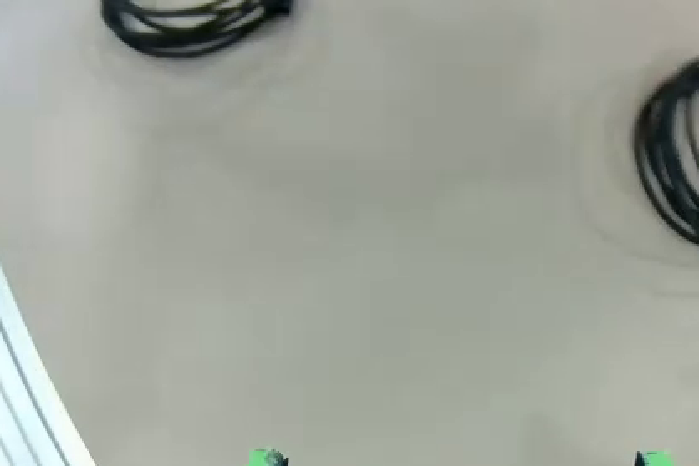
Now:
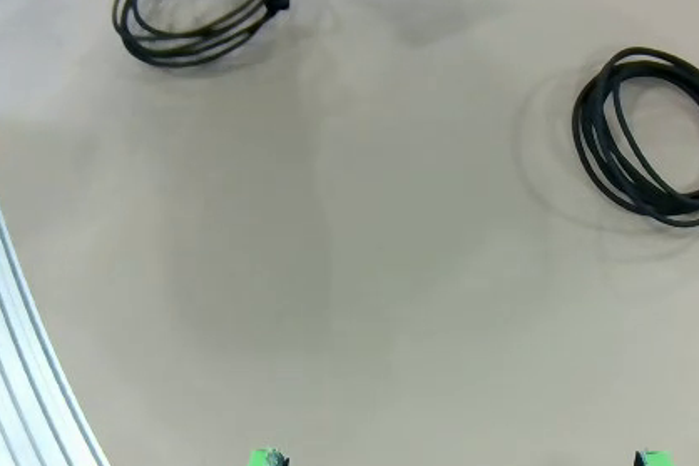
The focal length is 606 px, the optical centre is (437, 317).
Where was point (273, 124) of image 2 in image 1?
[289, 126]
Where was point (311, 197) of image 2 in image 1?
[335, 217]
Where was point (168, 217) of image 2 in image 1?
[170, 237]
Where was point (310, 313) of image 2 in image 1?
[335, 354]
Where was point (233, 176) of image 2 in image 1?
[243, 188]
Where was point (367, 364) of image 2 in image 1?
[400, 413]
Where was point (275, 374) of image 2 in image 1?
[297, 422]
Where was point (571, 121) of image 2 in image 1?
[632, 135]
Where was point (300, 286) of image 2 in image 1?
[324, 322]
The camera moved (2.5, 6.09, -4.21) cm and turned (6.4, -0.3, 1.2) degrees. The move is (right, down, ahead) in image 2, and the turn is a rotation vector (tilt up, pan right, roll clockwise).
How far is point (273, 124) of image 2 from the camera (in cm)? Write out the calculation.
Same point in image 1: (289, 126)
Lens distortion: too large to triangulate
Estimated depth ≈ 39.9 cm
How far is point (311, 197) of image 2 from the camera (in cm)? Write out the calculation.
Same point in image 1: (335, 217)
Lens distortion: small
With the camera's turn undone = (335, 217) rotated by (-6.4, 0.3, -1.2) degrees = (338, 288)
Parallax in y = 288 - 197 = 91 px
Pixels from centre = 288 - 317 = -29 px
Depth = (focal length · move down - pixels from centre · move ahead) / parallax = (606 · 6.09 - (-29) · (-4.21)) / 91 = (3690.54 - 122.09) / 91 = 3568.45 / 91 = 39.2 cm
